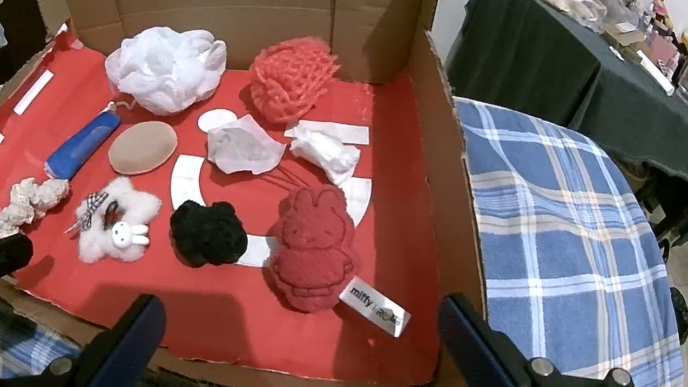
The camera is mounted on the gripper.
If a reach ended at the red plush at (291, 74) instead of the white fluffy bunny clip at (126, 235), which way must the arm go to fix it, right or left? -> Left
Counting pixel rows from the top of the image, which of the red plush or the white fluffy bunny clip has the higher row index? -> The white fluffy bunny clip
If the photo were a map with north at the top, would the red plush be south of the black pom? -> No
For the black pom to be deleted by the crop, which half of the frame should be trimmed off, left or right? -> Left
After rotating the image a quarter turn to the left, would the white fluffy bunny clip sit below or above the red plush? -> Below
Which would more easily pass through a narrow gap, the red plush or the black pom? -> The black pom
